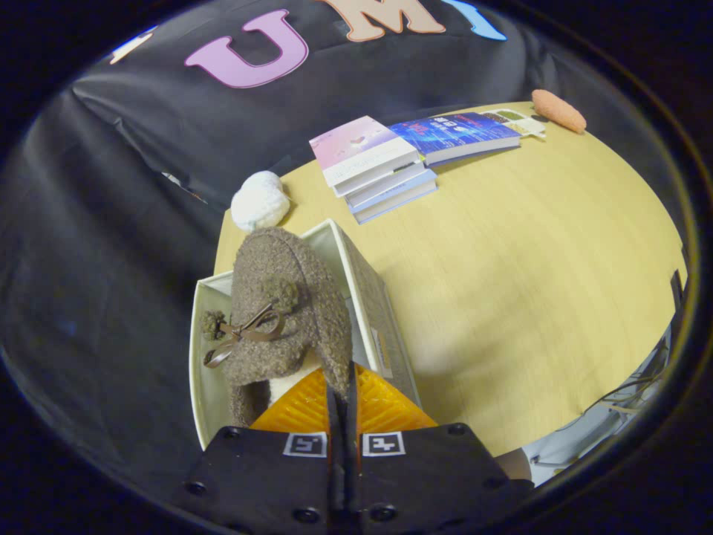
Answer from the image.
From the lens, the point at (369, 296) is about 0.20 m away.
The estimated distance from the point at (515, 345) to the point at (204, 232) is 0.84 m.
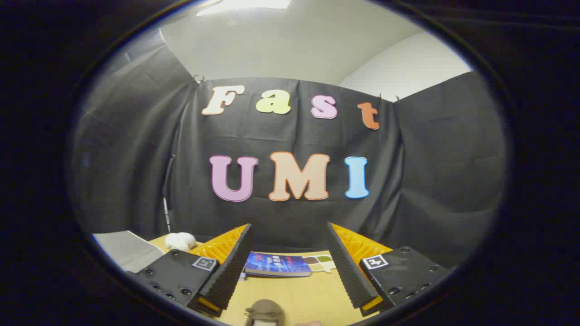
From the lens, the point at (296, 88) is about 0.94 m away.
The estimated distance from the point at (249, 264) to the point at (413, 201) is 1.10 m.
